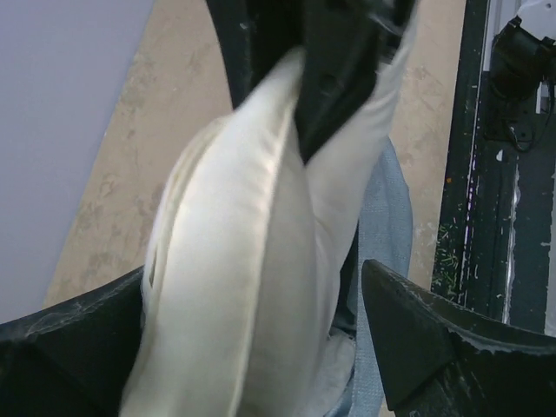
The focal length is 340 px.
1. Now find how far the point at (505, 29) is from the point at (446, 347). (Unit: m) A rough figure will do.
Around 0.53 metres
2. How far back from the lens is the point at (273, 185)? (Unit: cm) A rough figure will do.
Around 13 centimetres
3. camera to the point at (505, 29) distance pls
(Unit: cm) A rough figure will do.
Around 45 centimetres
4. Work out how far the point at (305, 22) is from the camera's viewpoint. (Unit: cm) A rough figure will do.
Around 11 centimetres
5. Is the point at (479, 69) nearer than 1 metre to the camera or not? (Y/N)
Y
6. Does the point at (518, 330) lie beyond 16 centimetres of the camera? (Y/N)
N
